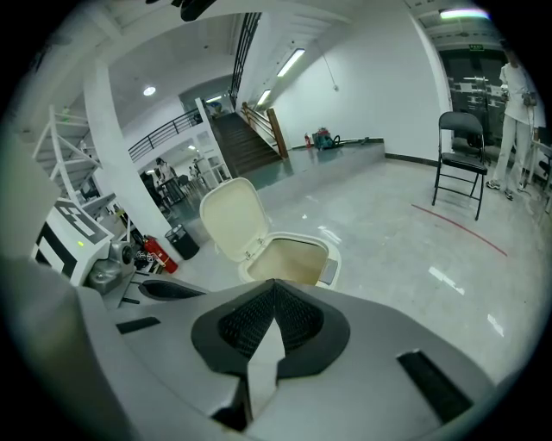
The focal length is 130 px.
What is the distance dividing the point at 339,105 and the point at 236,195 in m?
3.42

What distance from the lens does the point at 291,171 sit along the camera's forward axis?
1.65m

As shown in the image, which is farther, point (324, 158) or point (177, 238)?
point (324, 158)

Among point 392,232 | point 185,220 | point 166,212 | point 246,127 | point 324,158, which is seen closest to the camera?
point 392,232

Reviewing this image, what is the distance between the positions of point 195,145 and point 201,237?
20.237ft

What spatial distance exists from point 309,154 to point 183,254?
272.2 cm

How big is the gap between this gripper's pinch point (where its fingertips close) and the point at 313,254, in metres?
0.34

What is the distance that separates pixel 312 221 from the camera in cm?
108.0

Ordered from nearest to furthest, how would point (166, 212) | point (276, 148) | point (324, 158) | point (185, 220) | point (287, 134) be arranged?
1. point (185, 220)
2. point (324, 158)
3. point (166, 212)
4. point (276, 148)
5. point (287, 134)

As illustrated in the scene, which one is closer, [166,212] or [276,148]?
[166,212]

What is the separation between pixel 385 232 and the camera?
28.03 inches

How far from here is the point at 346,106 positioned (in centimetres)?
206.9

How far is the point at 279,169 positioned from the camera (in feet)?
6.76

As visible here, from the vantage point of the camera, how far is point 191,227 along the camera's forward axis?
4.120 feet

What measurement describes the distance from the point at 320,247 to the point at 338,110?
3446mm

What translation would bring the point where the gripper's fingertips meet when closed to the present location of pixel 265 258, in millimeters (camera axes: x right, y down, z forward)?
(-28, 105, 358)

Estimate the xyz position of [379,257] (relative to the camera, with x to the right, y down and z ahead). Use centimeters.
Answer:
(59.2, 23.1, 59.6)

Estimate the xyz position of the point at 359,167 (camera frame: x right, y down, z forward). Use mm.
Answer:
(1321, -763, 1751)

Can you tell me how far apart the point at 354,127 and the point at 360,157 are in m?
1.19

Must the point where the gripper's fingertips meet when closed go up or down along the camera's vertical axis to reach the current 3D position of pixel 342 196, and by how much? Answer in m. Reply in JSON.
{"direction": "up", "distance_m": 0.258}

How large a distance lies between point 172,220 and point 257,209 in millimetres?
1897

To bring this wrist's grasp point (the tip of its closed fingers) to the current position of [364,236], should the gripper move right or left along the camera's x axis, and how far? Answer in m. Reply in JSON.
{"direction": "right", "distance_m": 0.604}

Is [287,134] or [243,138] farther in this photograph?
[287,134]

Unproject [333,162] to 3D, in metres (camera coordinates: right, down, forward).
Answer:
(0.782, -0.720, 1.572)

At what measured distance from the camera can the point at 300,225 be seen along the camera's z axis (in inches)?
43.16

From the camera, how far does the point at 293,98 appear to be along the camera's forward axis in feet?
10.93

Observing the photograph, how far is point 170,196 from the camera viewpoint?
3231 millimetres
